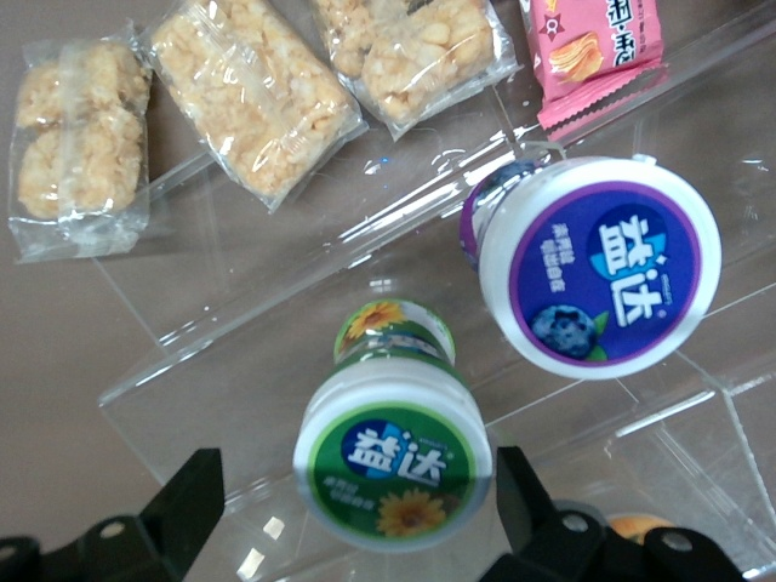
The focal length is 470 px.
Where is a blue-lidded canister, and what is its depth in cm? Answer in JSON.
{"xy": [594, 268], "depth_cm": 10.9}
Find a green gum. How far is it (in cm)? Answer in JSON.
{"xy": [393, 451], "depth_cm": 12.4}
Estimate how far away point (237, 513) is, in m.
0.334
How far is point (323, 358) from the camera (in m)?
0.300
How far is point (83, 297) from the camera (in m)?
0.295
